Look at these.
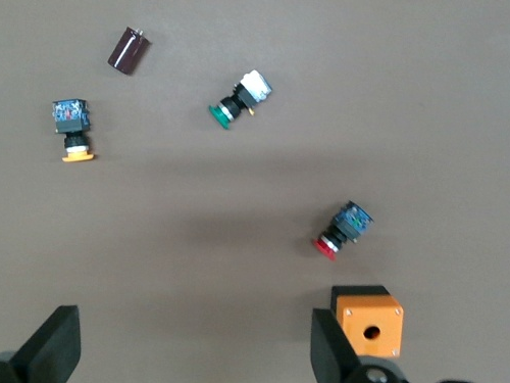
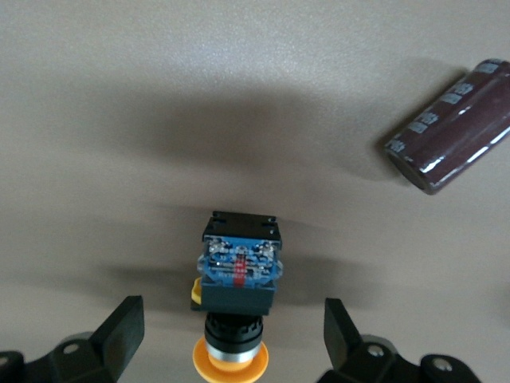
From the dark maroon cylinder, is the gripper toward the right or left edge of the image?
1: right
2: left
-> 2
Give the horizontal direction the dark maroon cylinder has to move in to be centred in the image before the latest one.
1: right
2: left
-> 1
